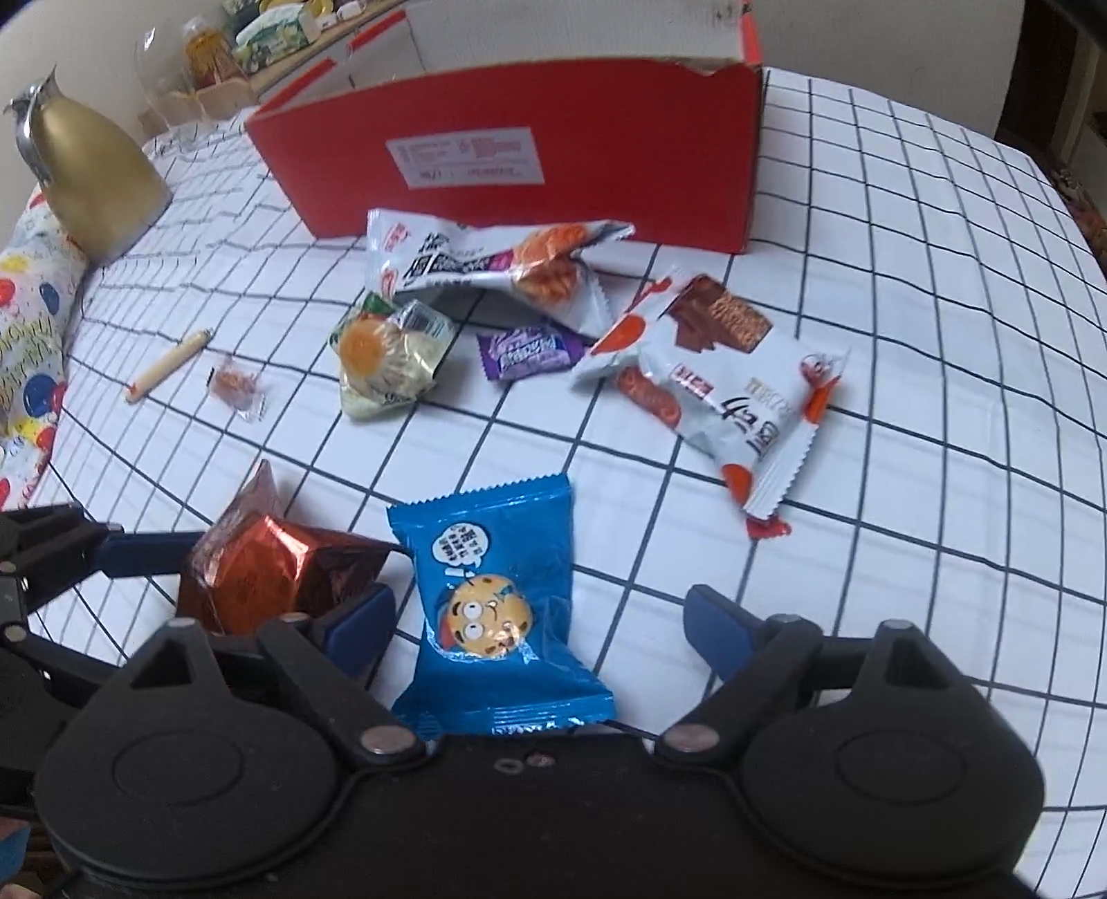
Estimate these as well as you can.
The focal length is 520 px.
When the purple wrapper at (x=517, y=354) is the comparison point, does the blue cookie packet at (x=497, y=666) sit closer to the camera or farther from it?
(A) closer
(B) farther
(A)

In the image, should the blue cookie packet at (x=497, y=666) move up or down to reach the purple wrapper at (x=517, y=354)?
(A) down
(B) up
(B)

